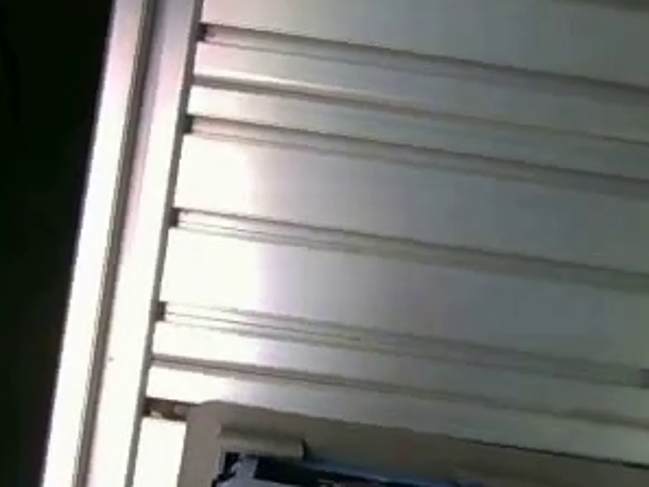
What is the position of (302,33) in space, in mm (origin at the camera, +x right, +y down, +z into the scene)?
(-9, -88, 374)

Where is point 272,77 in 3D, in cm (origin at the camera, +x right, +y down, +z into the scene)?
(-2.2, -6.9, 37.1)

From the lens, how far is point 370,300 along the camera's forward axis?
0.36 metres

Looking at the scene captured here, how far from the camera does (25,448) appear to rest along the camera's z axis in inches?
45.57

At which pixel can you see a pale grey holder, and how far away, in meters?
(374, 442), 0.349 meters

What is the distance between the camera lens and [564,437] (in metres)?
0.36

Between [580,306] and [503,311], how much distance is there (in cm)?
3.3

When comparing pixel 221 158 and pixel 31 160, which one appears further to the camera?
pixel 31 160

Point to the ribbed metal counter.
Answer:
(593, 103)

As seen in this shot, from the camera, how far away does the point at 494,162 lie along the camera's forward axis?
1.221ft

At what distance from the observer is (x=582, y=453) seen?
1.172 ft

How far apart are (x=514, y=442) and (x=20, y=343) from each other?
0.96 m

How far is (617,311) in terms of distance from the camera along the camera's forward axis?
36.5 centimetres

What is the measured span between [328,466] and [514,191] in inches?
5.50

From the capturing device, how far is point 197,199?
1.190 ft

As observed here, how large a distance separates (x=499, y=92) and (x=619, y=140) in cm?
5.6

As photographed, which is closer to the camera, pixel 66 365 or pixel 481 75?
pixel 66 365

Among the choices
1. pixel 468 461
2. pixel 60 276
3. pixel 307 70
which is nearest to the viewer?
pixel 468 461

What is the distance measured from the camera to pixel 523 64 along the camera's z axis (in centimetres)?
37.7
